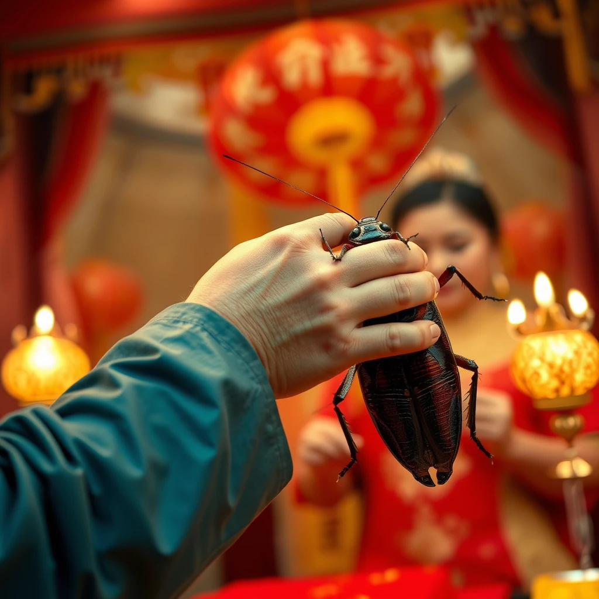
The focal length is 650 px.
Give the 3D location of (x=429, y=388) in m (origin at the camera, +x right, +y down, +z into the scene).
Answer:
(0.11, 0.08, 0.57)

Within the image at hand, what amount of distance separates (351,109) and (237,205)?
166 cm

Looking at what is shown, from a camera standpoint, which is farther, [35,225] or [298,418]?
[35,225]

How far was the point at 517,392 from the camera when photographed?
1480 mm

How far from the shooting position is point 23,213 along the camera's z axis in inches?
118

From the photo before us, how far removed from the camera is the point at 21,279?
9.50ft

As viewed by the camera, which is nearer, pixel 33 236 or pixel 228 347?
pixel 228 347

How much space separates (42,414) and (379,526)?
3.87 feet

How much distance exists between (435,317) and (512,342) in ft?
3.83

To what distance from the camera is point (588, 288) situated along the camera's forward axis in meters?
2.47

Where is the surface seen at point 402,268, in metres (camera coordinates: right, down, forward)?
(0.09, -0.03, 0.57)

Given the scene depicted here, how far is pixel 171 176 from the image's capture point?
4879 mm

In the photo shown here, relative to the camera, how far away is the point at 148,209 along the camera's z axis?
4.89 m

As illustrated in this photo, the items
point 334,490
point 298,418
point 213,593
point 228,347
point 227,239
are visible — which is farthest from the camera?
point 227,239

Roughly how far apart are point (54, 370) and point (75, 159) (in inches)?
87.7

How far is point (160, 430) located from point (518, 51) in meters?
2.80

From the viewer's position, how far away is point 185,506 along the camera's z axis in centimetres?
45

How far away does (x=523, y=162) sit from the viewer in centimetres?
454

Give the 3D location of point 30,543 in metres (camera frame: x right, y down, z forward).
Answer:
(-0.17, 0.15, 0.40)

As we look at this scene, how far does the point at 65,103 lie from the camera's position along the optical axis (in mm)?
3152

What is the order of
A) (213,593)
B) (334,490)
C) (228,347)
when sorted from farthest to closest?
(334,490), (213,593), (228,347)

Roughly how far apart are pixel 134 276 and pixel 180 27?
1.21 metres

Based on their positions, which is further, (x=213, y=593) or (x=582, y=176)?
(x=582, y=176)
